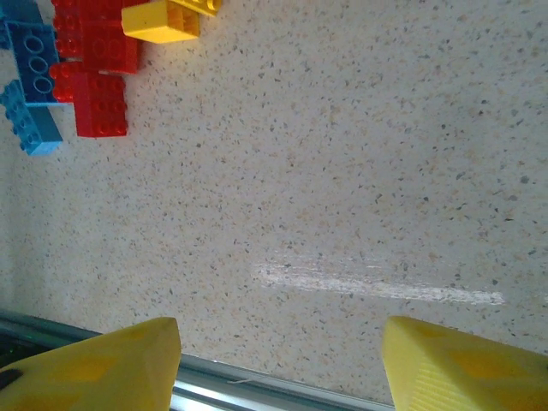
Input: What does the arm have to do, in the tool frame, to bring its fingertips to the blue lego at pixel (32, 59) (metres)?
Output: 0.204 m left / 0.062 m up / 0.233 m forward
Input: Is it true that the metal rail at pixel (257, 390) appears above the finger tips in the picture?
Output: No
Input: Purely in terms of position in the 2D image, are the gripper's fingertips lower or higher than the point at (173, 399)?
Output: Higher
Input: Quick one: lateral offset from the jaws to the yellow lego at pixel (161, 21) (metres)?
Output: 0.072 m left
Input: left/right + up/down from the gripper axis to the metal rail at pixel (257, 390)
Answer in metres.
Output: 0.017 m left / 0.195 m down
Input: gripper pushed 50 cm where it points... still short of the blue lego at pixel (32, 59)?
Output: No
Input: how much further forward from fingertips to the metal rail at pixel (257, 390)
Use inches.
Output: 4.7 in
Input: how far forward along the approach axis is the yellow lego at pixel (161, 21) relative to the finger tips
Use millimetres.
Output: 166 mm
